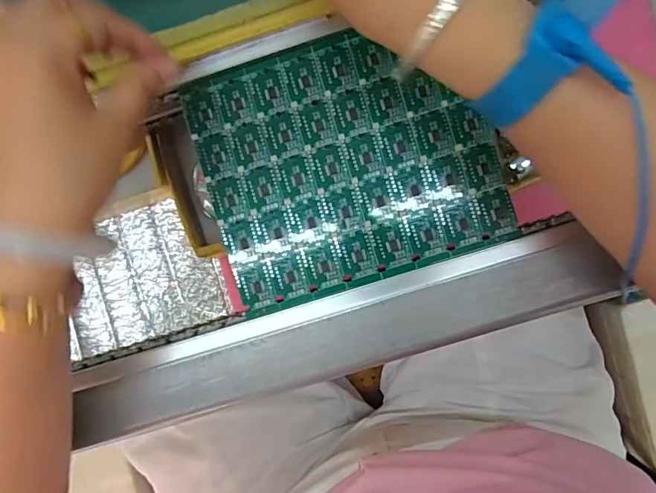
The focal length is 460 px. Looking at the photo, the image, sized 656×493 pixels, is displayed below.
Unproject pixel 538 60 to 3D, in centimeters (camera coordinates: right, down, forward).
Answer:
(8.3, -7.3, 18.2)

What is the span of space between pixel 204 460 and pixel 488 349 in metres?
0.284

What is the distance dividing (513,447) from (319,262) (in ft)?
0.727

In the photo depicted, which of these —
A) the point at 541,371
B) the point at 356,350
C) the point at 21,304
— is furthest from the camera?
the point at 541,371

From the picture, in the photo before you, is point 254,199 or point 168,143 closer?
point 254,199

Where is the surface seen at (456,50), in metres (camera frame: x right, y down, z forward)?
(0.053, -0.080, 0.189)

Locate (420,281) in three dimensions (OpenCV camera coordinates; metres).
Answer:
(0.056, 0.021, 0.276)

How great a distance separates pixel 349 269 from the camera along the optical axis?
28.5 centimetres

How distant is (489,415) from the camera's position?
16.76 inches

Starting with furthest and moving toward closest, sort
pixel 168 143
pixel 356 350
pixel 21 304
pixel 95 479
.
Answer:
pixel 95 479 → pixel 168 143 → pixel 356 350 → pixel 21 304

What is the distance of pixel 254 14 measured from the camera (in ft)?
0.897

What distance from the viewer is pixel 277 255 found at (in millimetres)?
288

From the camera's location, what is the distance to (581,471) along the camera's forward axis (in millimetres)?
349

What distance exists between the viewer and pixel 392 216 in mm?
283

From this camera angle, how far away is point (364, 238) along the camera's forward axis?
284 mm

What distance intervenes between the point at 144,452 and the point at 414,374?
27.7 cm

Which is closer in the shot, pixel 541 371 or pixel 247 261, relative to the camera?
pixel 247 261

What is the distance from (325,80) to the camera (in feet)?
0.931

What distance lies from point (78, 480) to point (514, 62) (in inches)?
22.43

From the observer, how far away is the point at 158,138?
1.125ft

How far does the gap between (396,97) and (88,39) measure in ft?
0.548

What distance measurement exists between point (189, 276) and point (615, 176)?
0.313 metres

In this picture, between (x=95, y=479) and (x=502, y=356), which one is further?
(x=95, y=479)
